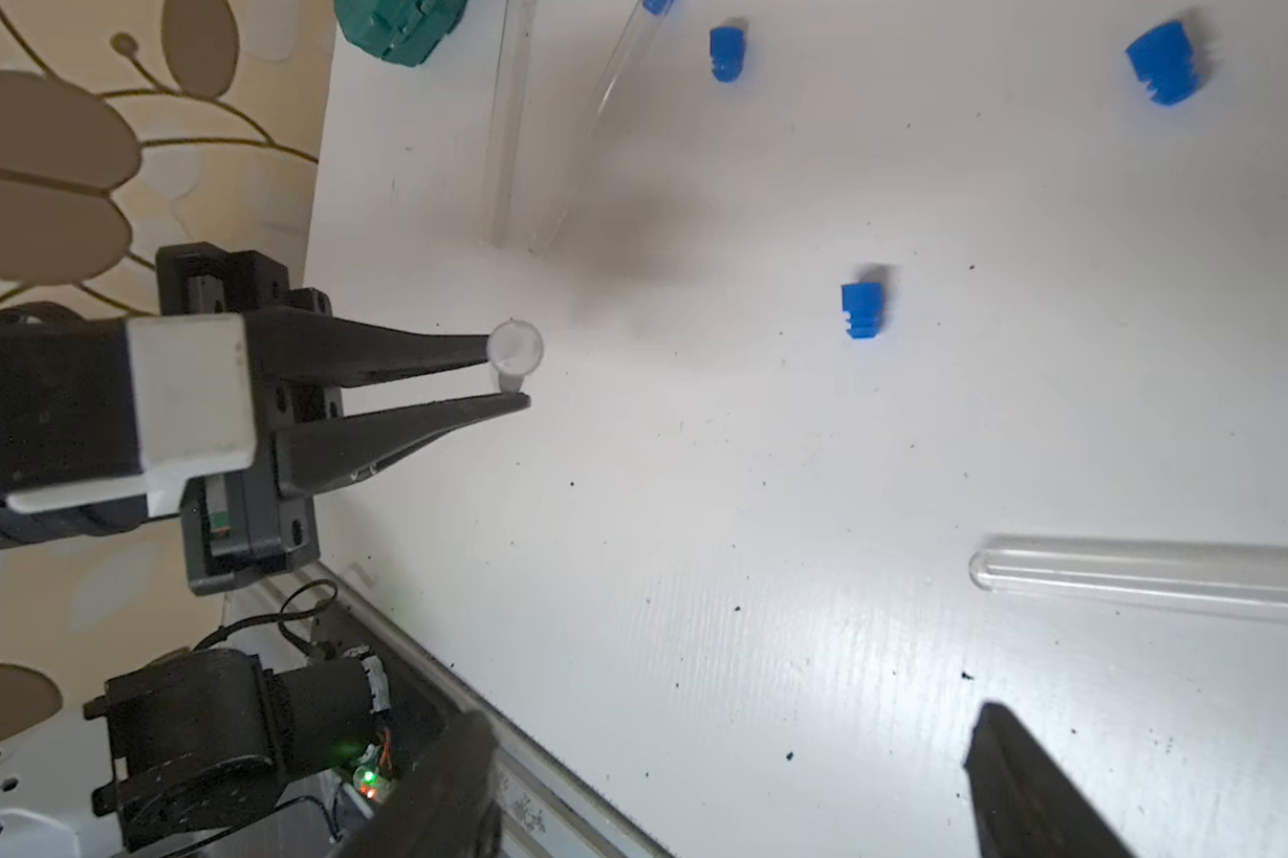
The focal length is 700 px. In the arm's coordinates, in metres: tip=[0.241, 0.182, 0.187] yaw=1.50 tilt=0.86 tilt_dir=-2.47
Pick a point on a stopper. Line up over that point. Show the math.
Stopper: pixel (859, 305)
Going straight down, the gripper lands at: (1051, 573)
Error right in the picture ~ -0.064 m
Error up in the picture ~ 0.091 m
Picture right, in the arm's axes = (cos(yaw), sin(yaw)) = (cos(1.50), sin(1.50)) = (0.071, 0.997)
Picture up, in the arm's axes = (-sin(yaw), cos(yaw)) = (-0.997, 0.071)
Move = error right * picture right + error up * picture up = -0.064 * (0.071, 0.997) + 0.091 * (-0.997, 0.071) = (-0.095, -0.057) m
New position = tip + move = (0.241, 0.182) + (-0.095, -0.057) = (0.146, 0.125) m
Distance to move = sqrt((-0.095)**2 + (-0.057)**2) = 0.111 m
Lined up before the move (within 0.02 m)? 0.111 >= 0.02, so no
